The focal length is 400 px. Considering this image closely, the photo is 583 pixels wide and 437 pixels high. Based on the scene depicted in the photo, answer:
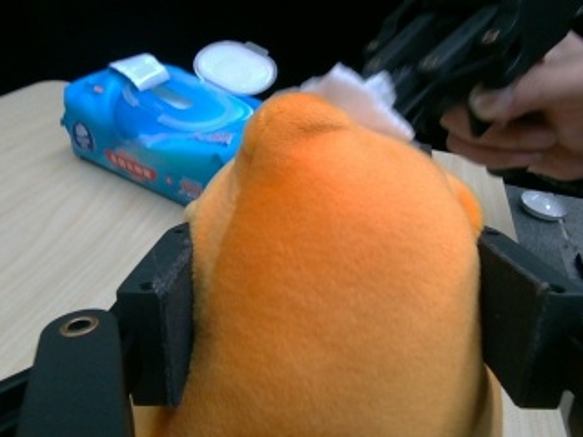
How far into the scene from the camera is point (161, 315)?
0.221ft

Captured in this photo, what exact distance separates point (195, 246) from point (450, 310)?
55mm

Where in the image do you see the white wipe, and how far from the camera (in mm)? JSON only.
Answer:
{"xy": [354, 90], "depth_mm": 101}

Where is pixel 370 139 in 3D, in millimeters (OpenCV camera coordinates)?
(18, -18, 89)

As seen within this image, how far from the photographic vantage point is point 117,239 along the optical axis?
298 millimetres

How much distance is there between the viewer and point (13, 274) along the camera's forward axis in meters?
0.265

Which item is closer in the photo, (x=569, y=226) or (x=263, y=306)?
(x=263, y=306)

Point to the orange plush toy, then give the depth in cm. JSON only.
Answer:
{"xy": [337, 274], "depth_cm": 7.5}

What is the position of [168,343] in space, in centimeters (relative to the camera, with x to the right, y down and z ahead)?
(-2.1, 2.2, 6.9)

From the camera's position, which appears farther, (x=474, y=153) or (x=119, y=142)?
(x=119, y=142)

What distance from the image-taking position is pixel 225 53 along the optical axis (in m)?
0.411

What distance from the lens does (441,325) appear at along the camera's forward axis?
0.248 ft

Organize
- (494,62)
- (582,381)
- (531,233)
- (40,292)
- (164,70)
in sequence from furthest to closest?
(531,233), (164,70), (40,292), (494,62), (582,381)

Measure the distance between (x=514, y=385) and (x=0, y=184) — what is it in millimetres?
404

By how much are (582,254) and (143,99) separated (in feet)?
4.925

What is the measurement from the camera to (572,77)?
0.163m

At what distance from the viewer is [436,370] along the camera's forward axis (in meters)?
0.074

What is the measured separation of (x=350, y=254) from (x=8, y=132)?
476 mm

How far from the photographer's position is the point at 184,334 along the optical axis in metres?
0.077
